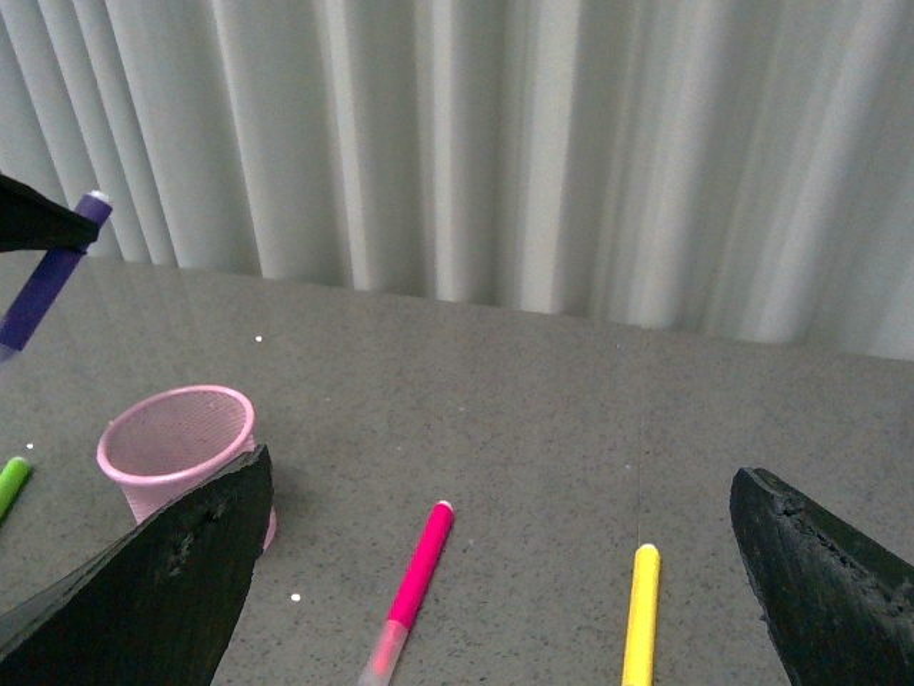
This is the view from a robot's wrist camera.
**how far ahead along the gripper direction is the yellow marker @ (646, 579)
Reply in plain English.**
The forward offset of the yellow marker @ (646, 579) from the gripper's fingertips along the gripper's axis is 157 millimeters.

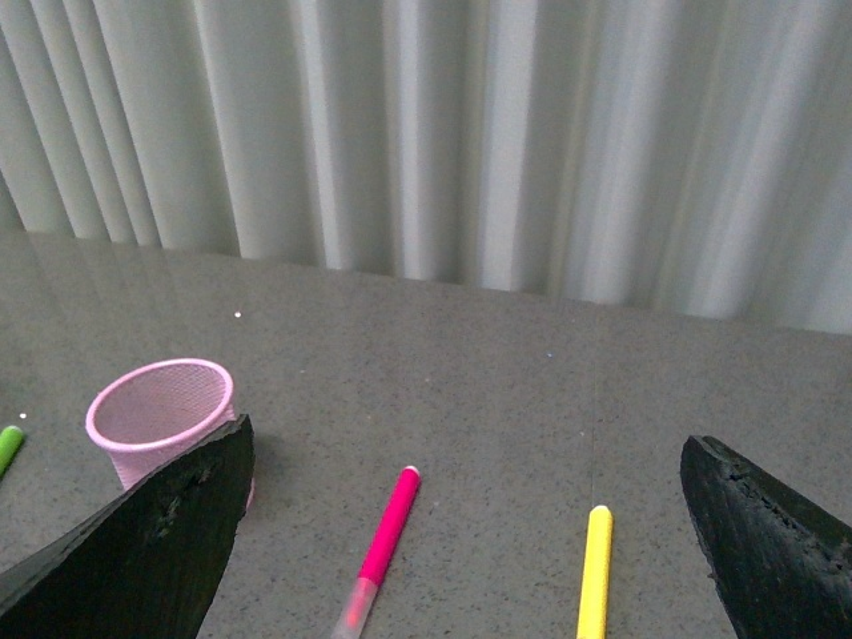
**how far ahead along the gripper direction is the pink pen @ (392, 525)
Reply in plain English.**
The forward offset of the pink pen @ (392, 525) from the gripper's fingertips along the gripper's axis is 169 millimeters.

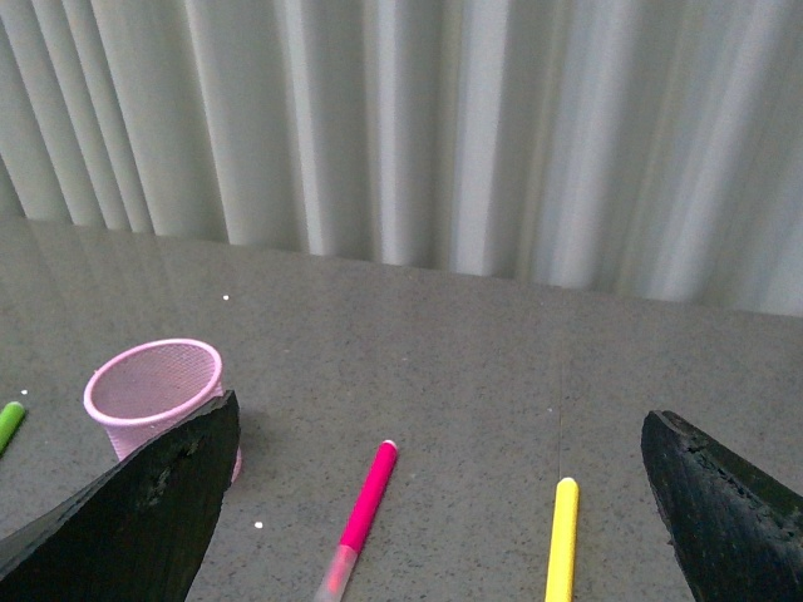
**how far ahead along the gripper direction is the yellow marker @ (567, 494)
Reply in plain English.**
The forward offset of the yellow marker @ (567, 494) from the gripper's fingertips along the gripper's axis is 169 millimeters.

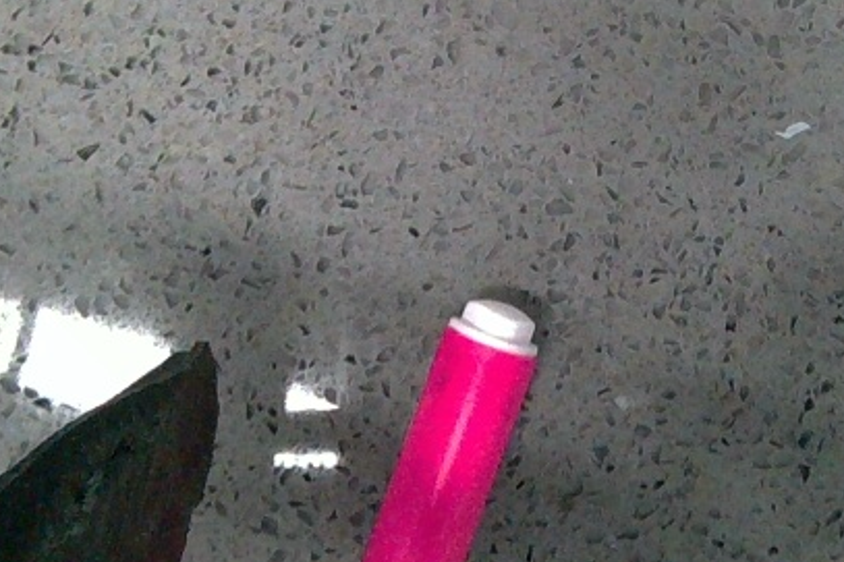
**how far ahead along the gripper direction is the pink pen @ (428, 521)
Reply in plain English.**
The forward offset of the pink pen @ (428, 521) from the gripper's fingertips along the gripper's axis is 7 millimeters.

